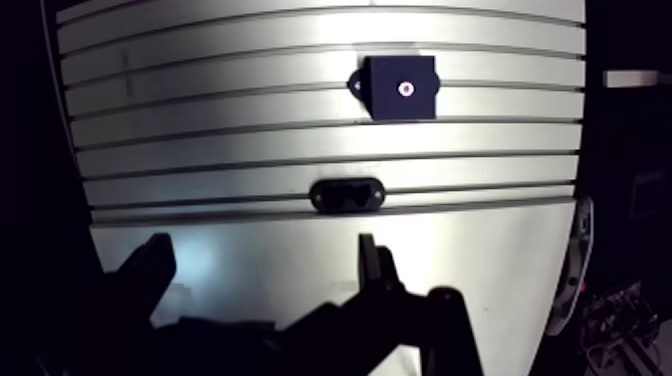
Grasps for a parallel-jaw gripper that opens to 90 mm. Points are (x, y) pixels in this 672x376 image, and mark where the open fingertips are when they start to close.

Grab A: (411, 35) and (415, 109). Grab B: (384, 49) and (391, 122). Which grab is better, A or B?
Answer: B

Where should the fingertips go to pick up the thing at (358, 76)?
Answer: [[391, 48], [392, 123]]

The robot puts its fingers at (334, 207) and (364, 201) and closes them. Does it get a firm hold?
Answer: No

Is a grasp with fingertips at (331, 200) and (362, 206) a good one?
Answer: No

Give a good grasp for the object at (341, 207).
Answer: [[346, 188], [348, 217]]

